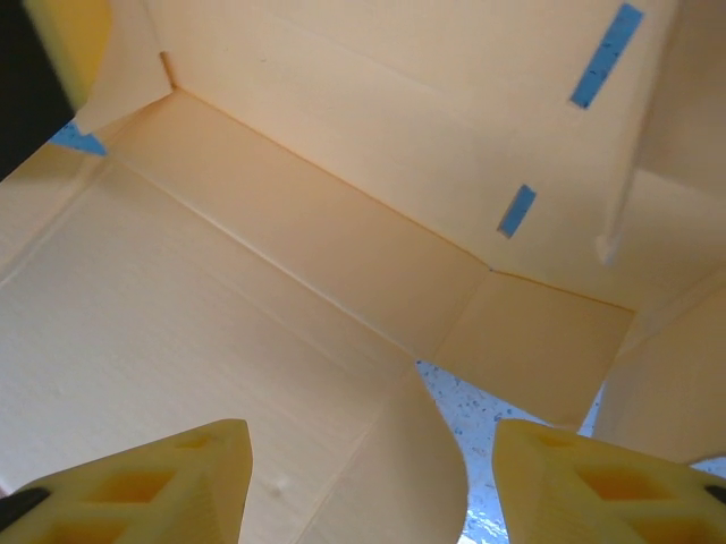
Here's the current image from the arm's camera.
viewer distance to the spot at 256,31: 0.129 metres
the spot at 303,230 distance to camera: 0.152 metres
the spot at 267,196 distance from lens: 0.156 metres
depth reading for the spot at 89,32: 0.129 metres
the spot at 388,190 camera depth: 0.150 metres
